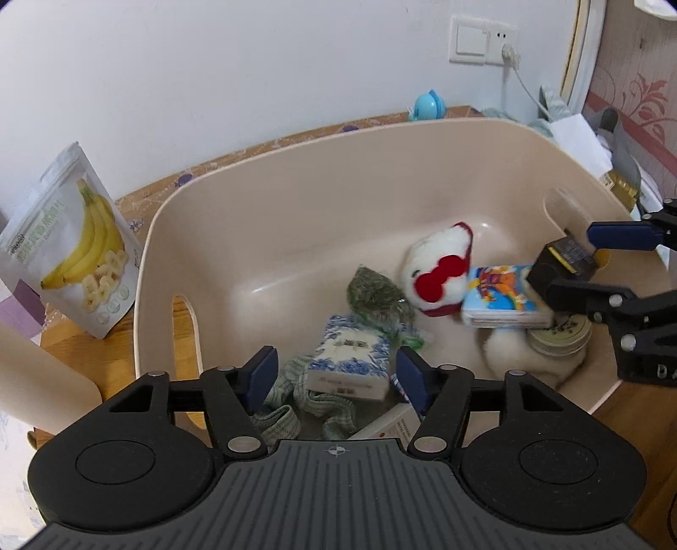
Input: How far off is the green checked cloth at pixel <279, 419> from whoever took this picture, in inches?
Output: 6.6 in
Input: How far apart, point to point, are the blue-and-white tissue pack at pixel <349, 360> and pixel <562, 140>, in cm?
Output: 31.8 cm
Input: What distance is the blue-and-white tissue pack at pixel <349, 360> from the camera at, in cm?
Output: 18.3 cm
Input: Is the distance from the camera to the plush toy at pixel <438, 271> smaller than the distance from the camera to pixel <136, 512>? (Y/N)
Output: N
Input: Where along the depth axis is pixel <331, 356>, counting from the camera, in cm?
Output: 18.6 cm
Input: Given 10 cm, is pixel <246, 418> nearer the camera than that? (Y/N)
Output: Y
